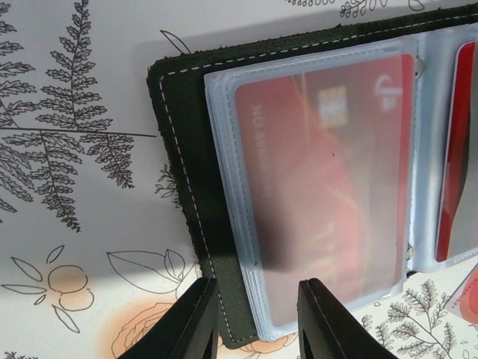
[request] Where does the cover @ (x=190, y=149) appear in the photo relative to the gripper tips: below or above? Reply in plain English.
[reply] The cover @ (x=190, y=149) appears above the gripper tips in the photo.
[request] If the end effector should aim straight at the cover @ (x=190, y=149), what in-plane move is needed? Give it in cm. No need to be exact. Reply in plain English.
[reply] The move is 2 cm to the left and 4 cm up.
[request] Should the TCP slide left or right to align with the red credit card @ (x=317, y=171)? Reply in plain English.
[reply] For the red credit card @ (x=317, y=171), it's right.
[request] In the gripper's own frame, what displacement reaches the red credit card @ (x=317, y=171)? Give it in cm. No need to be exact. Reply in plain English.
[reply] Measured from the fingertips in the gripper's frame, the red credit card @ (x=317, y=171) lies 2 cm to the right, 3 cm up and 2 cm forward.
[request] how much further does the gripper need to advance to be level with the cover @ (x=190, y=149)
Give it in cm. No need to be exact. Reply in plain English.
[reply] Something like 1 cm.
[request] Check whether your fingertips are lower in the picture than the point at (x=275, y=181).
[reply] Yes.
